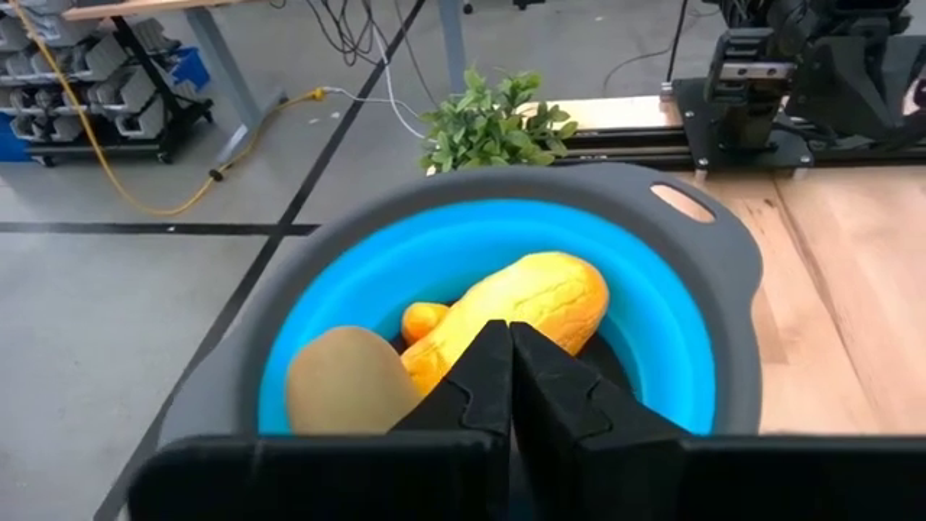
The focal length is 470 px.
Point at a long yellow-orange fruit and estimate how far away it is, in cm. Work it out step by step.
Pixel: (547, 291)
Opposite edges: (422, 339), (606, 290)
Span in pixels = sqrt((606 - 422)^2 + (339 - 290)^2) = 190 px
True span ≈ 9.0 cm
Distance = focal length * true span / span in pixels = 470 * 9.0 / 190 = 22.3 cm
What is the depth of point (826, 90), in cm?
32.3
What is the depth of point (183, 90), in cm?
264.3
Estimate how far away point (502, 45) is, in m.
2.93
